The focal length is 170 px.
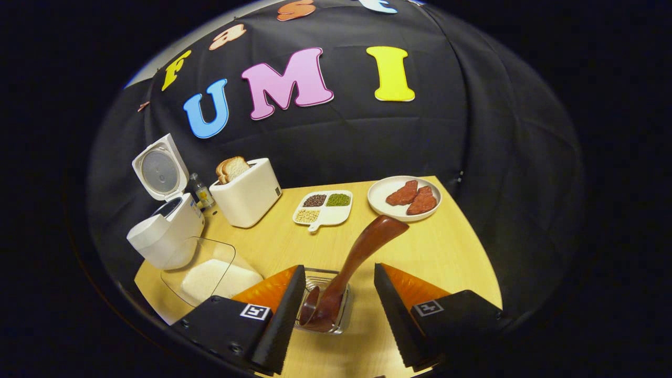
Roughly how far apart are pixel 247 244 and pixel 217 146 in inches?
23.70

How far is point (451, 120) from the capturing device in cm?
53.1

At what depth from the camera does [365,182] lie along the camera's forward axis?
0.56 metres

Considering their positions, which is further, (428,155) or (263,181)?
(428,155)

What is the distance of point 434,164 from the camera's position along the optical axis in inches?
25.63

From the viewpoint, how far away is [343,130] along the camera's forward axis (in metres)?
0.60

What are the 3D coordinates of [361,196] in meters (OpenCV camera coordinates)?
(0.074, 0.011, 0.491)

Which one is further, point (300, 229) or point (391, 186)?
point (391, 186)

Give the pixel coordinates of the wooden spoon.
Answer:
(367, 244)

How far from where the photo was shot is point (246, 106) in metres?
0.55

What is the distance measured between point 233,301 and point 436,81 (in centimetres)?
84.2

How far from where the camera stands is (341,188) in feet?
1.84

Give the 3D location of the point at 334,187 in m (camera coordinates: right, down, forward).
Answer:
(-0.005, -0.021, 0.575)

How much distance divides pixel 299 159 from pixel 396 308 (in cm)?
67.8

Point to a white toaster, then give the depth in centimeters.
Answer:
(244, 191), 42.5 centimeters

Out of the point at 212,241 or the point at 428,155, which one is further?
the point at 428,155

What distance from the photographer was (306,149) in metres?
0.65

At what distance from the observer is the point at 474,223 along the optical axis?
1.944ft

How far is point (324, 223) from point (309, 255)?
0.333 feet

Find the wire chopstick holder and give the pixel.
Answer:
(342,315)

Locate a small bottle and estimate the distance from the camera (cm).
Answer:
(200,190), 58.0 cm
